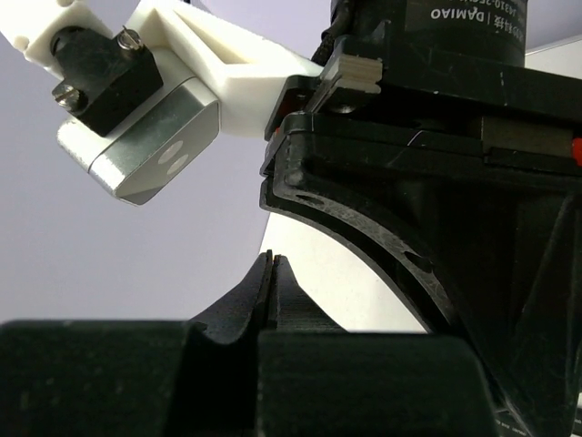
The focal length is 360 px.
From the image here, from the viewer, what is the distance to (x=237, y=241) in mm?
738

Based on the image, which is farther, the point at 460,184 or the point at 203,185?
the point at 203,185

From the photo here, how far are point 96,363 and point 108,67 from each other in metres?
0.077

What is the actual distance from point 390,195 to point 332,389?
0.064 meters

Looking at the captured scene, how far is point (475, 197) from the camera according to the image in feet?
0.314

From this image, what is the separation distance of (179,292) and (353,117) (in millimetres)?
606

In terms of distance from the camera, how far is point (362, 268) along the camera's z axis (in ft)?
1.979

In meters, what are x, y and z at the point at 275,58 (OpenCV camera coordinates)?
(-0.004, -0.039, 0.086)

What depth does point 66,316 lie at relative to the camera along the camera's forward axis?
19.51 inches

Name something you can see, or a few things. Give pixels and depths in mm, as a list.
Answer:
- matt white plastic bracket (228, 59): 90 mm

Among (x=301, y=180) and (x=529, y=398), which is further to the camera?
(x=529, y=398)

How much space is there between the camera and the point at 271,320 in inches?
3.20

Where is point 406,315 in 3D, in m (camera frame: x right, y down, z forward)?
(0.172, 0.140, 0.525)

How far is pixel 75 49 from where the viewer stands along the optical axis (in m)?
0.084

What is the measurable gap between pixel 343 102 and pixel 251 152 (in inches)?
28.21

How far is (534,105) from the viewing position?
0.279ft

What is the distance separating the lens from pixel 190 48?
0.088m

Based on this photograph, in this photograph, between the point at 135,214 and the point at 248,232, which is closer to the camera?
the point at 135,214
